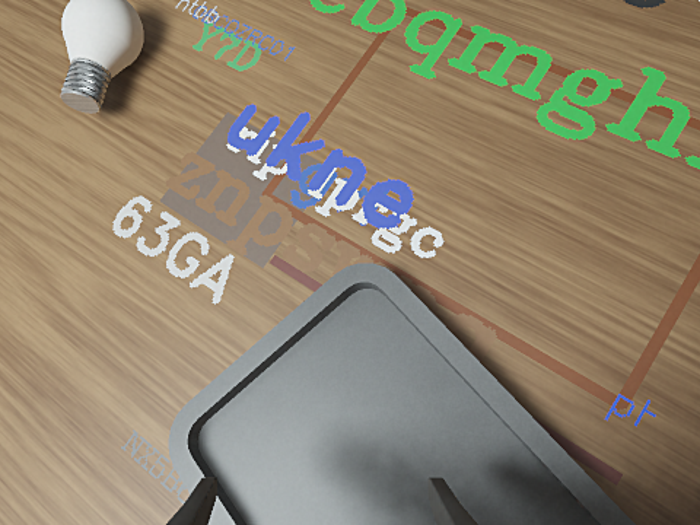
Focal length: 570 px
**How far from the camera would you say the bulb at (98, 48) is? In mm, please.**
roughly 239 mm

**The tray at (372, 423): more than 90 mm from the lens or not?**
yes

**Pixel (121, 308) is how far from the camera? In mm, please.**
roughly 225 mm

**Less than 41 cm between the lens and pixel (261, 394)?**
yes

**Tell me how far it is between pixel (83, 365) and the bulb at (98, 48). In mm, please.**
roughly 132 mm

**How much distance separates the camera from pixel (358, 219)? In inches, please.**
roughly 8.6 in

